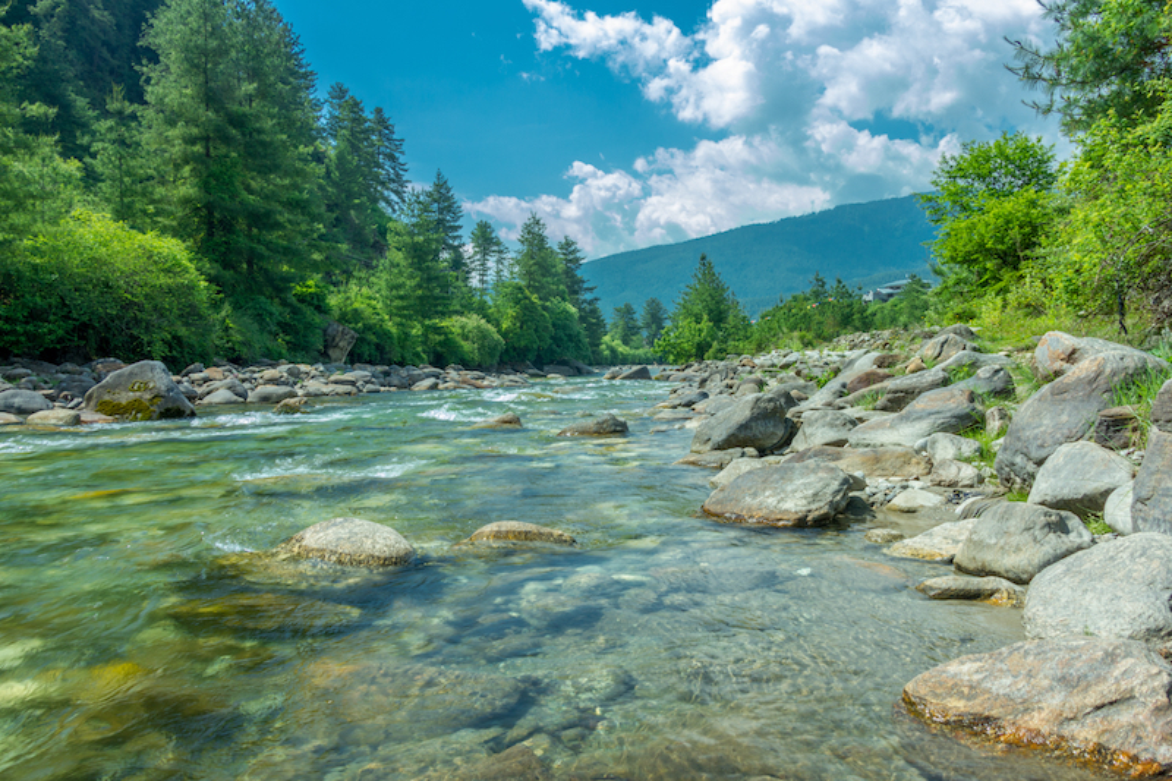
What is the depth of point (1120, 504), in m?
3.941
